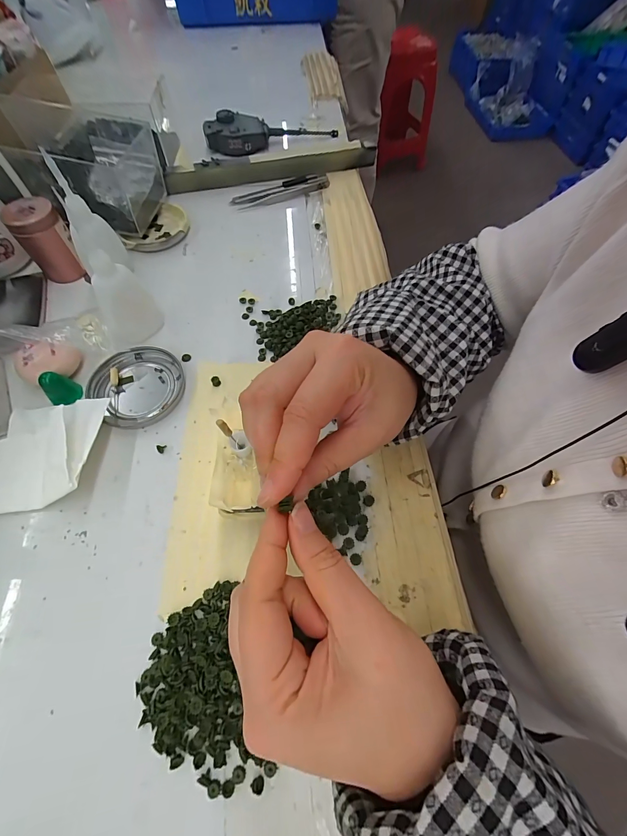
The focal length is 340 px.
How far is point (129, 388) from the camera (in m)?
0.287
